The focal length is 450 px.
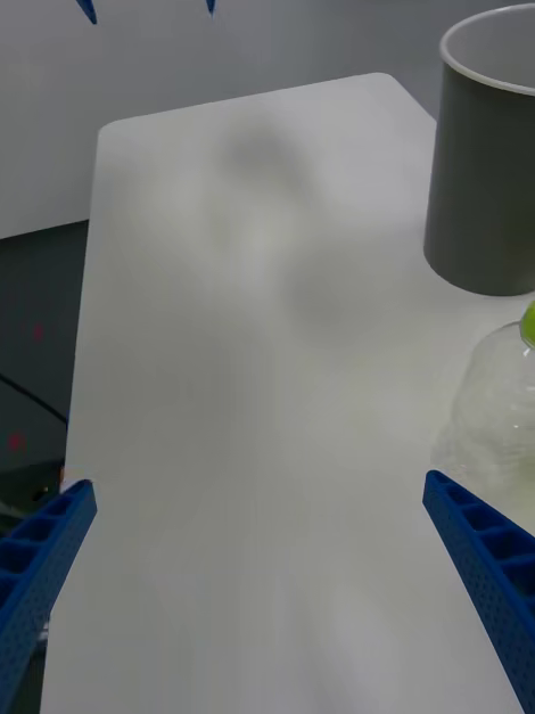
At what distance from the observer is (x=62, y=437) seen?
1.317m

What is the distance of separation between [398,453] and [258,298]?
0.818ft

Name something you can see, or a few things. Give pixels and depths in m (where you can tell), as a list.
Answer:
- gray bin (490, 174): 0.412 m
- bottle (501, 408)

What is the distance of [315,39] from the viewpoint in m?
1.629

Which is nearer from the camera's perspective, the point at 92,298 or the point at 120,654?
the point at 120,654

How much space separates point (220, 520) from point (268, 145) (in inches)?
25.74

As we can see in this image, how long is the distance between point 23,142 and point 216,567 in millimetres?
1825

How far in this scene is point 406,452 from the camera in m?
0.415

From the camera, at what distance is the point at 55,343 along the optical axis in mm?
1542

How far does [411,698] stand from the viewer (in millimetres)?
304

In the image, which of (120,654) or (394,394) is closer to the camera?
(120,654)

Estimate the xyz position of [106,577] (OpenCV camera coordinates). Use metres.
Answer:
(-0.132, 0.181, 0.361)

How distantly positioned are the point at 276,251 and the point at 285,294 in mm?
84

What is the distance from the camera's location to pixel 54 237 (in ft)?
6.358

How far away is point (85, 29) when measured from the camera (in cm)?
142.4

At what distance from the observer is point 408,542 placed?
367 millimetres

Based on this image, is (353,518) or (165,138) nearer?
(353,518)

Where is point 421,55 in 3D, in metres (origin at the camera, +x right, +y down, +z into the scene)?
(0.615, -1.205, 1.777)
